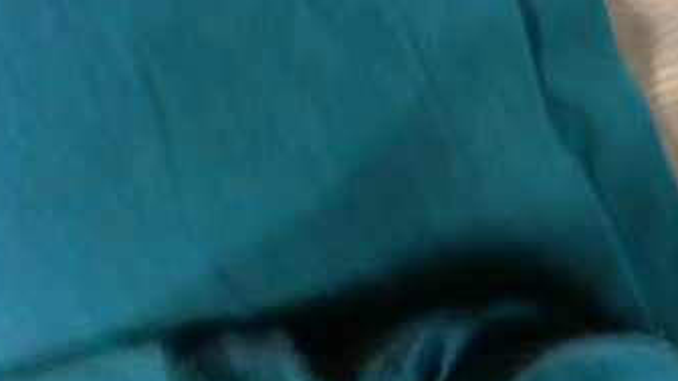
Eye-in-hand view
Depth check: is the surface at <640, 315> in front of the surface at <9, 335> from the camera's point of view? Yes.
Depth to the surface at <41, 297>, please. Roughly 22.7 cm.
For this image, determine the depth of the surface at <329, 337>. Roughly 17.3 cm.
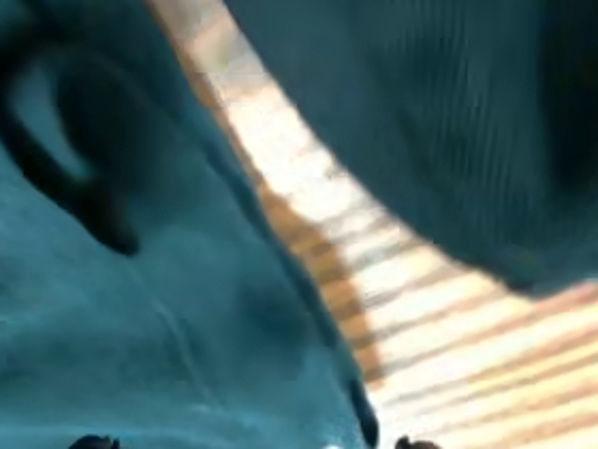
Depth to the surface at <58, 214>, please. Roughly 9.3 cm.
For this image, determine the depth of the surface at <154, 103>. Roughly 9.9 cm.
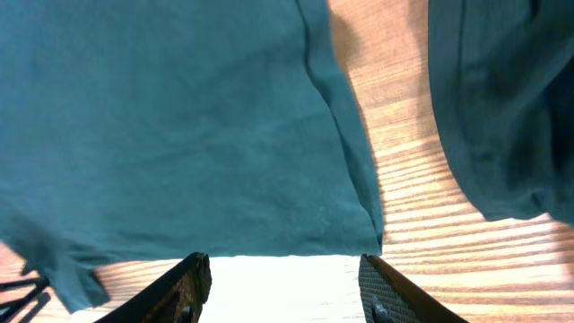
Depth to the surface at <111, 211>, please. Roughly 31.1 cm.
For this image, determine the depth of the surface at <545, 163>. Roughly 14.2 cm.
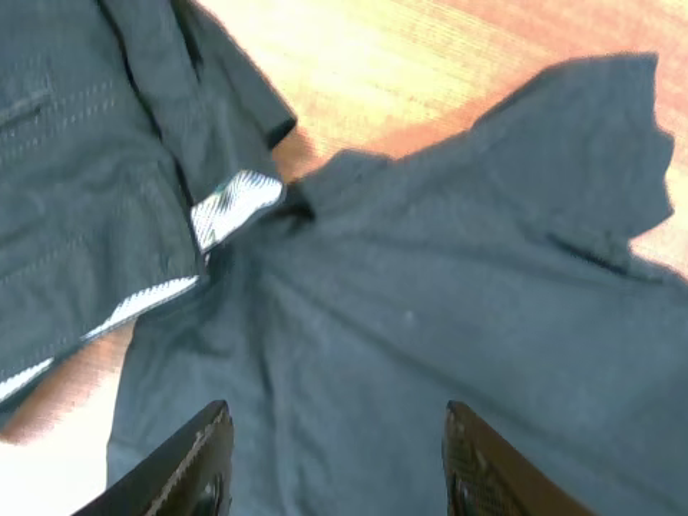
Depth to the surface at <116, 66>, please. Roughly 18.5 cm.
For this image, determine the depth of the surface at <141, 281>. Roughly 18.1 cm.
